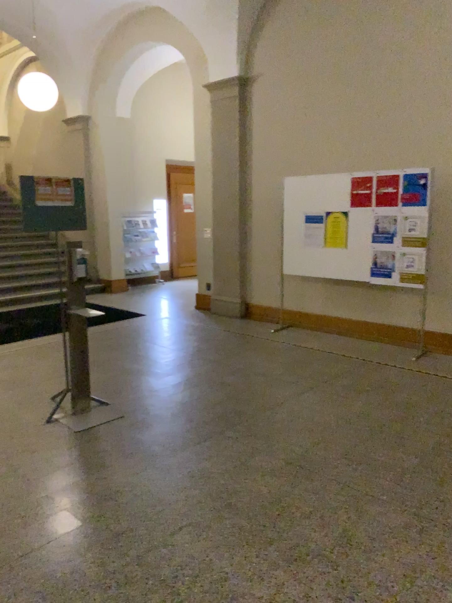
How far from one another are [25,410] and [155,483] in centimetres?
160

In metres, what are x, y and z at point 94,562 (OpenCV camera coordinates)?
(-0.59, 1.20, 2.25)

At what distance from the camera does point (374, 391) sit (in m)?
4.27

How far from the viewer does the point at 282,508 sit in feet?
8.63

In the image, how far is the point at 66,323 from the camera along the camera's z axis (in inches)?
154

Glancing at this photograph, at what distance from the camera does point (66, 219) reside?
384cm

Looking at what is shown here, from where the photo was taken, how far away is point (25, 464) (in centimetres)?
312

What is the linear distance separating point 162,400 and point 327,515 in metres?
1.89

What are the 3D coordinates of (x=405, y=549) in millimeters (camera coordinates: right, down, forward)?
(831, 1172, 2320)

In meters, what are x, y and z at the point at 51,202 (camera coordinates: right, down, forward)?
(-1.31, -0.70, 3.81)

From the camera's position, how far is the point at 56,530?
8.13ft

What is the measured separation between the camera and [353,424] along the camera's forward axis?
12.0 feet

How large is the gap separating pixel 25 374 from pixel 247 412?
2.24 meters

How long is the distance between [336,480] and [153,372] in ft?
7.69

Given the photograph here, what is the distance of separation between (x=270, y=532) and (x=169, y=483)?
2.33 ft

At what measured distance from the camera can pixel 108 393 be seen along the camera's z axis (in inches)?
168

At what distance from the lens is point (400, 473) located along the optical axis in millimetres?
2969
